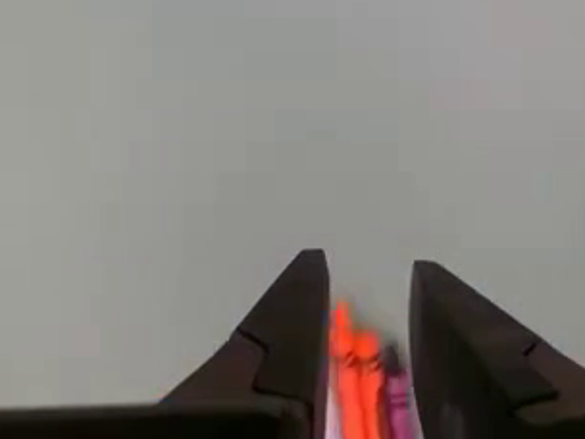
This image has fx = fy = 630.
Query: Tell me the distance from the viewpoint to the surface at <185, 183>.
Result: Maybe 19.7 centimetres.
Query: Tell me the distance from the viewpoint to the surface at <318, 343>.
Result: Maybe 7.5 centimetres.
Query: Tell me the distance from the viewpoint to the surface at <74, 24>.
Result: Maybe 19.7 centimetres.
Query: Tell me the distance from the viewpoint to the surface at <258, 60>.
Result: Maybe 19.0 centimetres.
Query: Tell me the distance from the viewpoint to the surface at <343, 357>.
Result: Maybe 19.1 centimetres.
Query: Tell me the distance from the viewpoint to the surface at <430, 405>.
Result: Maybe 9.2 centimetres.
